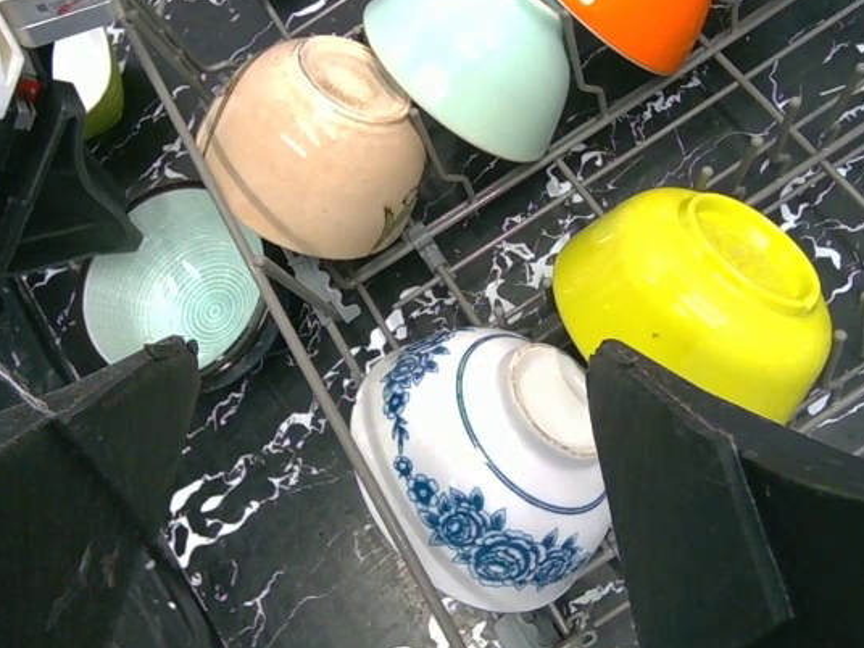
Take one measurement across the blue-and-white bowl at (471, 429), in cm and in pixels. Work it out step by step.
Real span ~ 10.5 cm
Opposite edges: (433, 338), (567, 587)
Span in pixels = sqrt((567 - 433)**2 + (587 - 338)**2) = 283 px
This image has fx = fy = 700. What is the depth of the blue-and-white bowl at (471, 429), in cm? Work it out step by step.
Depth = focal length * real span / span in pixels = 700 * 10.5 / 283 = 26.0 cm
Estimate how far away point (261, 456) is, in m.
0.41
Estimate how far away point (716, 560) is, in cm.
8.6
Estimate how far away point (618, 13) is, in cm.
32.6
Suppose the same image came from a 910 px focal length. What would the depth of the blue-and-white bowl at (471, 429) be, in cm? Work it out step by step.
Depth = focal length * real span / span in pixels = 910 * 10.5 / 283 = 33.8 cm
